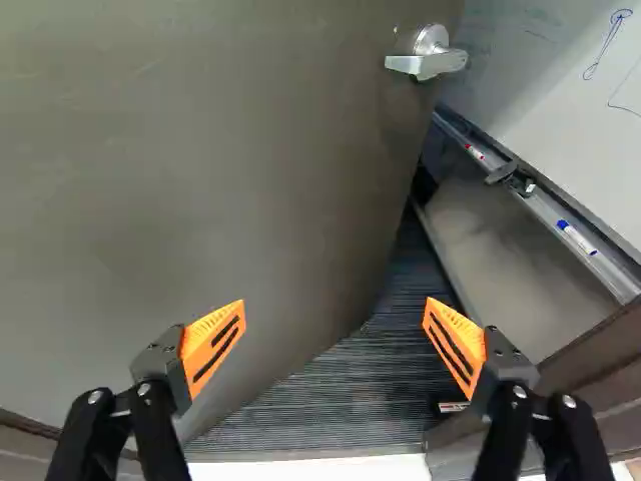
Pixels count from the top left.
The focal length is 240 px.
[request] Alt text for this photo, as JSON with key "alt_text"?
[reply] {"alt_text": "Wrist view of a gripper with two orange fingertips facing a partly open grey door, with a whiteboard and marker tray beyond it."}
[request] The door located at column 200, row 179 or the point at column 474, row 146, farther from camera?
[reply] the point at column 474, row 146
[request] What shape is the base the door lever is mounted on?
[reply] Round
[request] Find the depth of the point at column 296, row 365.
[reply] approx. 957 millimeters
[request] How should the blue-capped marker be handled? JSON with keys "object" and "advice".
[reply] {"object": "blue-capped marker", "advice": "Grip it gently around the barrel and lift it straight out of the tray, keeping the cap on."}
